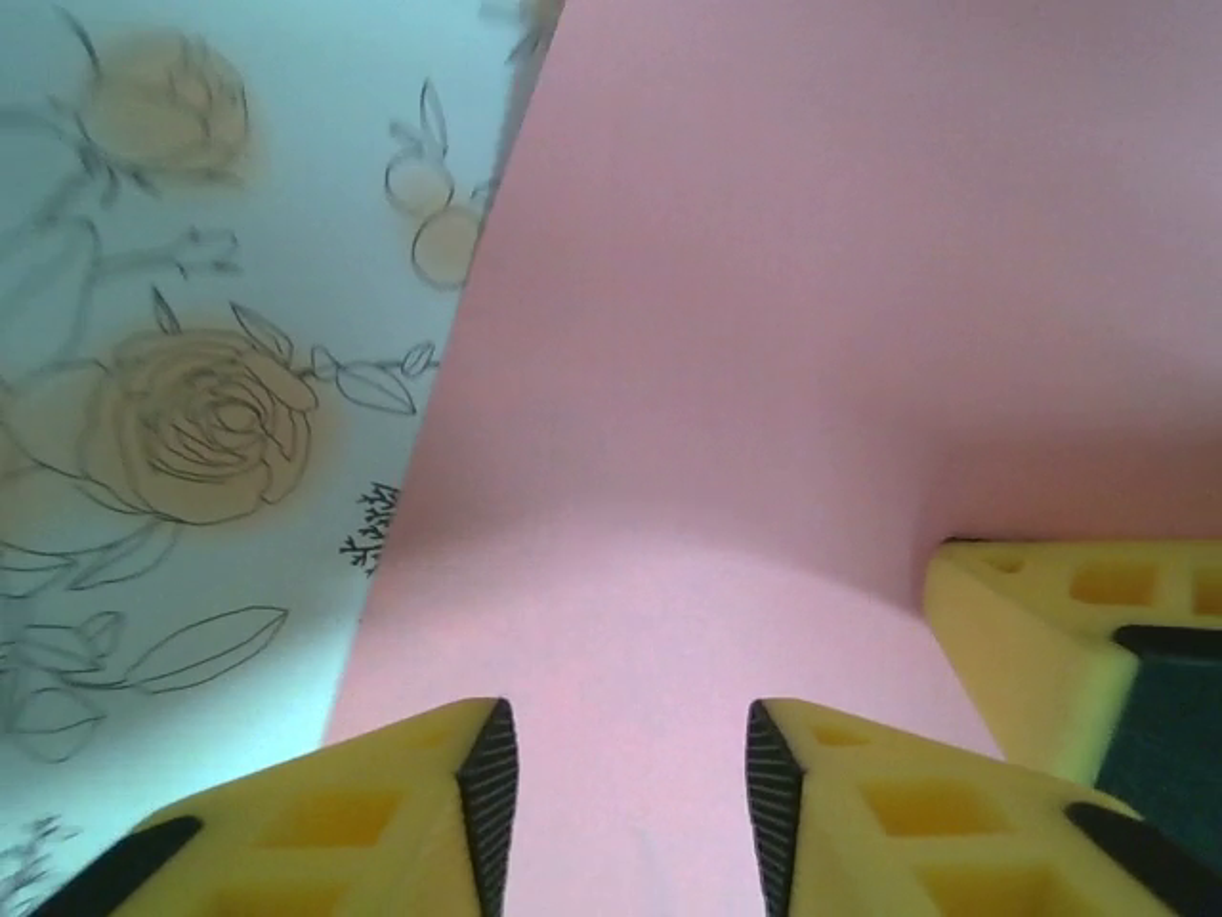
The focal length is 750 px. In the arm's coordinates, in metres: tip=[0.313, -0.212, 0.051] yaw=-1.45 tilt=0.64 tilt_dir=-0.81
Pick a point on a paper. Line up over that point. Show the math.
Paper: pixel (249, 190)
Going straight down, the gripper lands at: (518, 649)
Offset right in the picture ≈ -0.038 m
Offset up in the picture ≈ 0.071 m
Picture right, in the arm's axes = (cos(yaw), sin(yaw)) = (cos(-1.45), sin(-1.45)) = (0.121, -0.993)
Picture up, in the arm's axes = (-sin(yaw), cos(yaw)) = (0.993, 0.121)
Move = offset right * picture right + offset up * picture up = -0.038 * (0.121, -0.993) + 0.071 * (0.993, 0.121) = (0.066, 0.046) m
New position = tip + move = (0.313, -0.212) + (0.066, 0.046) = (0.379, -0.166) m
Length of the move = sqrt(0.066^2 + 0.046^2) = 0.080 m
Lined up already (within 0.02 m)? 0.080 >= 0.02, so no
